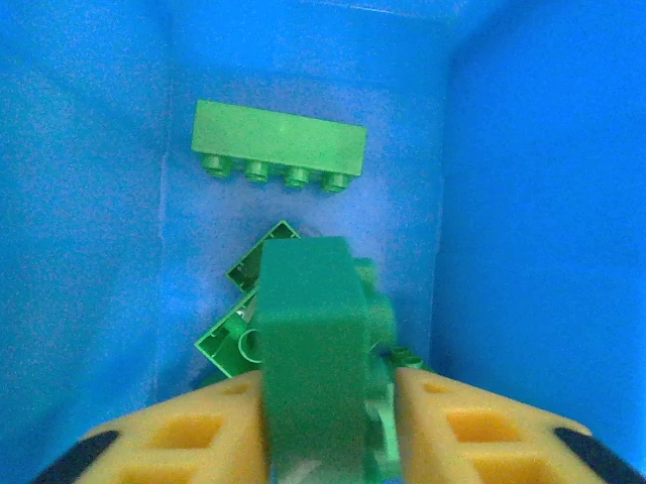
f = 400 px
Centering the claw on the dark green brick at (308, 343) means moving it 0.004 m to the left and 0.028 m up.
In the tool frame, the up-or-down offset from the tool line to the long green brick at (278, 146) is 0.041 m up.
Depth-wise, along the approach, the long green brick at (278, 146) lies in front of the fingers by 0.078 m.
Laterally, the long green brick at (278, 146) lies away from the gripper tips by 0.021 m to the left.
